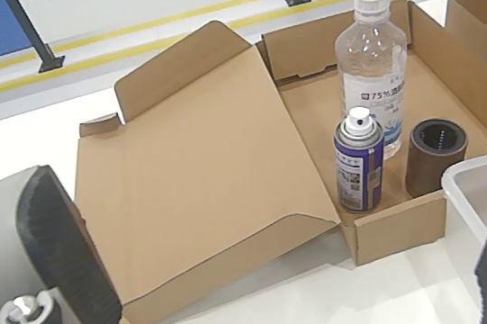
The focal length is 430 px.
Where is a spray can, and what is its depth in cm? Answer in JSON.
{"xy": [358, 139], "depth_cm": 36.7}
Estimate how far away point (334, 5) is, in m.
2.417
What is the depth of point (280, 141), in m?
0.432
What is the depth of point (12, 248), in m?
0.085
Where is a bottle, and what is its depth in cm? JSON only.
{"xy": [371, 49], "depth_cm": 37.9}
